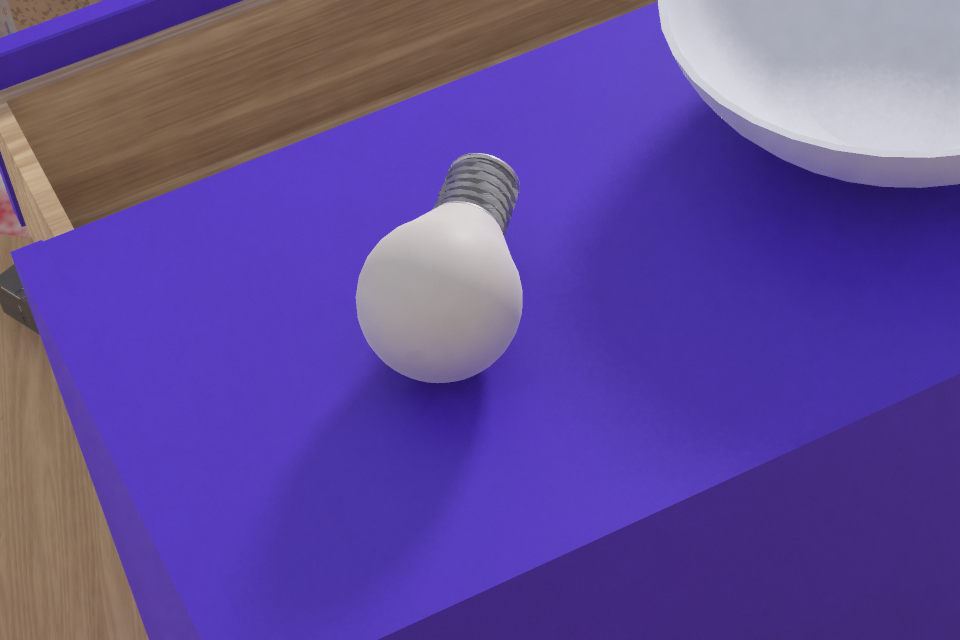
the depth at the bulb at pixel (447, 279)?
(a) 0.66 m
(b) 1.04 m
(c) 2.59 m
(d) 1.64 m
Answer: (a)
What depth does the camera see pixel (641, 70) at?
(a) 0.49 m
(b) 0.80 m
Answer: (b)
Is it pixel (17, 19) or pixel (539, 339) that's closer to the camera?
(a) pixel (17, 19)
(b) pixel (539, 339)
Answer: (b)
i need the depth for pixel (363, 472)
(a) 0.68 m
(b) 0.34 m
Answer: (a)
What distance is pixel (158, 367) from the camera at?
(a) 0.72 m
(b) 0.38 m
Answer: (a)
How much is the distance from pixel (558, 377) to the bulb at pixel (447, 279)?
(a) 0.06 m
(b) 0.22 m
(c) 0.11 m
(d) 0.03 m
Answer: (a)
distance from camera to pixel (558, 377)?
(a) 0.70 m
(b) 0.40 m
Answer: (a)
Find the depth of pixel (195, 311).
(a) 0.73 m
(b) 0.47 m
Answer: (a)
